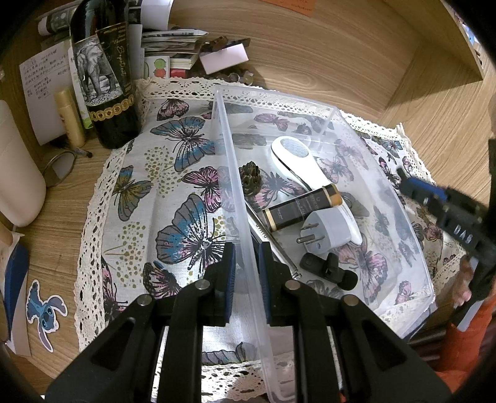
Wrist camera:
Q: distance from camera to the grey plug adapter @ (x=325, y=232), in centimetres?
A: 14.5 cm
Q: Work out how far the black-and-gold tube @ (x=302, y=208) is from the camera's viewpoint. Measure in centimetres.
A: 17.0 cm
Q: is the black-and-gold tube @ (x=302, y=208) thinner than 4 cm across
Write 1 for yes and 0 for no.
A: 1
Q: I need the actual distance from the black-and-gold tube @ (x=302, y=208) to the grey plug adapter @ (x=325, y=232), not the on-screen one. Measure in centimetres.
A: 3.4 cm
